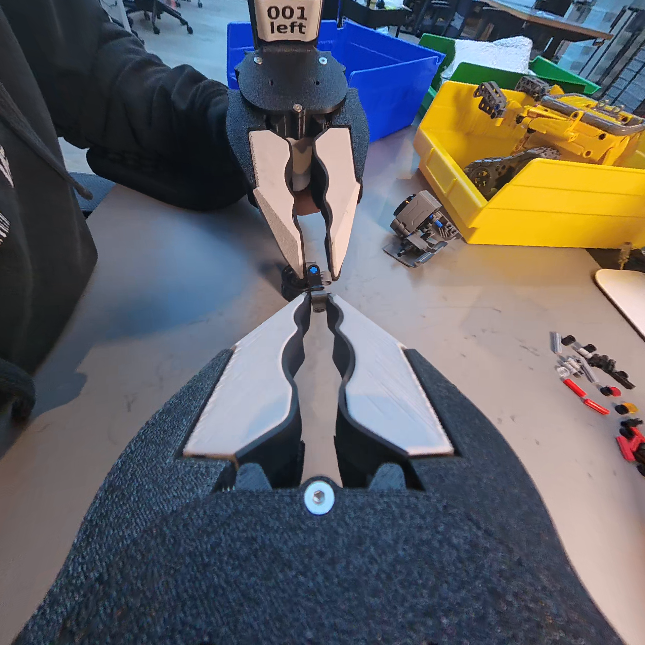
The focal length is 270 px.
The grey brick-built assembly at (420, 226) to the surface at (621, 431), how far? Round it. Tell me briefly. Around 10 inches.
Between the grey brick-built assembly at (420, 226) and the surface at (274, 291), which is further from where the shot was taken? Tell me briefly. The grey brick-built assembly at (420, 226), it's more distant.
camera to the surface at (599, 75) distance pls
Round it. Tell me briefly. It's 150 inches away.
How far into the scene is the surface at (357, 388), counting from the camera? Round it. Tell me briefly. The surface at (357, 388) sits about 3 inches away.
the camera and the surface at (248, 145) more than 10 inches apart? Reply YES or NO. NO
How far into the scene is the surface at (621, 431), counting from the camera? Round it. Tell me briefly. 8 inches from the camera.
